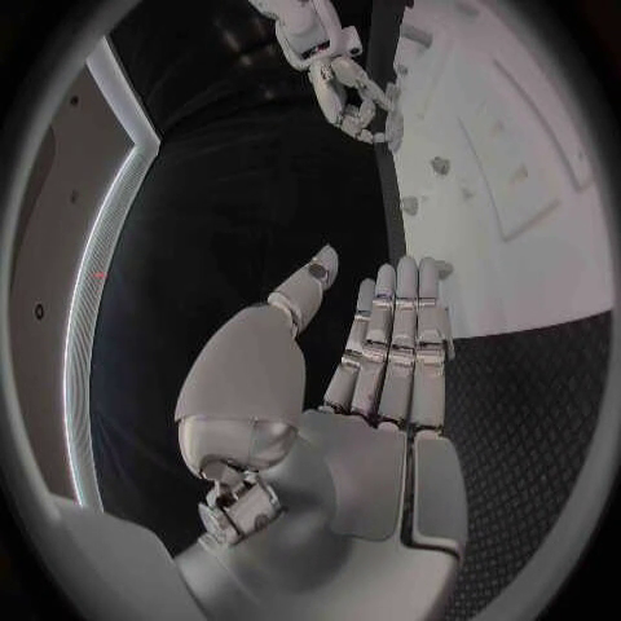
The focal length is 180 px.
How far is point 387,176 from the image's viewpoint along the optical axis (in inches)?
12.94

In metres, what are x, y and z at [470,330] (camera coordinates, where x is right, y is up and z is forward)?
(0.137, -0.014, 0.117)

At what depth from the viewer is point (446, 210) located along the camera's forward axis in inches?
5.57

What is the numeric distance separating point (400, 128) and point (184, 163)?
4.363ft

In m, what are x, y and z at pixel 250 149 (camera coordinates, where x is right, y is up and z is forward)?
(-0.350, 0.724, 0.792)

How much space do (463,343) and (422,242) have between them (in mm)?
120

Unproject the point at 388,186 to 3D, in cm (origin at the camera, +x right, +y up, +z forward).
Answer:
(16.5, 21.6, 32.7)

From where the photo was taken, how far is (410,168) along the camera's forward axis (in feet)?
0.697

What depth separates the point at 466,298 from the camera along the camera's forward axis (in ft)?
0.401

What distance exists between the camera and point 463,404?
120 mm

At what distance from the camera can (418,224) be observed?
0.205 m

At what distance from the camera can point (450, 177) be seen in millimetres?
123

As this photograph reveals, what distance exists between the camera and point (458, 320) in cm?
13.3

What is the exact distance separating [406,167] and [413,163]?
25 millimetres

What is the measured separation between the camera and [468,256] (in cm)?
11.6

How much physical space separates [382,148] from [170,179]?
1.293m
